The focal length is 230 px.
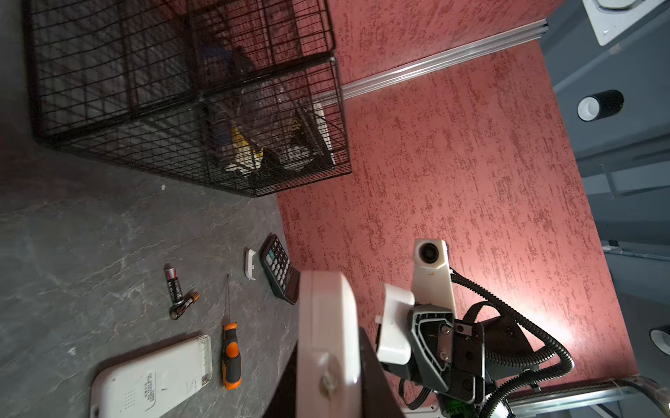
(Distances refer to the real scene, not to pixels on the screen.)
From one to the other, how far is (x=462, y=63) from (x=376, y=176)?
0.444 metres

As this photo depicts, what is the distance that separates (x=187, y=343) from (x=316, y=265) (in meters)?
0.542

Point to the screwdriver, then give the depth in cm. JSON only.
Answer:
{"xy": [230, 358], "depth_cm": 33.6}

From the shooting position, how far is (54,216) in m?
0.191

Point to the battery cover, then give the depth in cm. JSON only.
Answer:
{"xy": [250, 265], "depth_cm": 47.6}

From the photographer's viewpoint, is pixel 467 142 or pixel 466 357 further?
pixel 467 142

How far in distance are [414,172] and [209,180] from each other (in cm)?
61.0

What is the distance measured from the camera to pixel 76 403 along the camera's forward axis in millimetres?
178

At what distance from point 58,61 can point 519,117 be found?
100.5 centimetres

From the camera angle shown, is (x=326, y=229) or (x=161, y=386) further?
(x=326, y=229)

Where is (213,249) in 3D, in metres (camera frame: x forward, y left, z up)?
(0.382, 0.193, -0.064)

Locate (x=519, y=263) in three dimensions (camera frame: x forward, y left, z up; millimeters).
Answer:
(730, -582, -162)

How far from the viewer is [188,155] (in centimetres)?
36.9

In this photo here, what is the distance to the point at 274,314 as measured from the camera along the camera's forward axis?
0.542 metres

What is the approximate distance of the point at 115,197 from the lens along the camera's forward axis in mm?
244

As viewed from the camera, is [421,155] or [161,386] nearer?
[161,386]

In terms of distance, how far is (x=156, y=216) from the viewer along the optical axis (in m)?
0.288

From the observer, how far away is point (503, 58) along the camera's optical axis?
0.753 meters

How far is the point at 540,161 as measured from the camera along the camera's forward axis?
73.2cm
